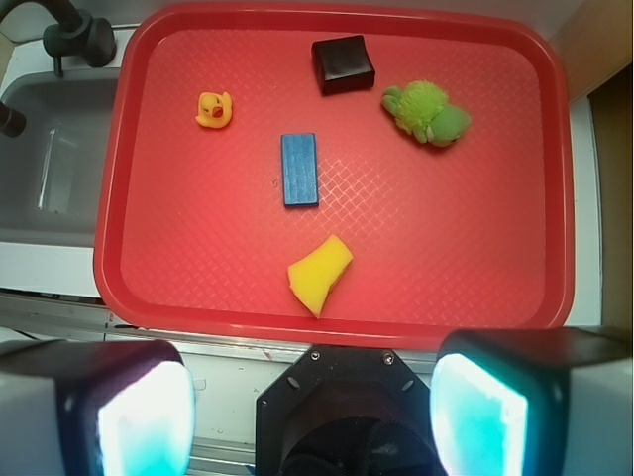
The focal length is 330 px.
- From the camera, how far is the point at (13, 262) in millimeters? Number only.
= 313
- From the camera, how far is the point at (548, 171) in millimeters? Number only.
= 293
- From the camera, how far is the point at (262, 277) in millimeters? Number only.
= 294
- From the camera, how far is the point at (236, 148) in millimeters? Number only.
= 305
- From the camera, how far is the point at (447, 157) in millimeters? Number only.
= 301
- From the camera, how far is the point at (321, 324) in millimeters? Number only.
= 283
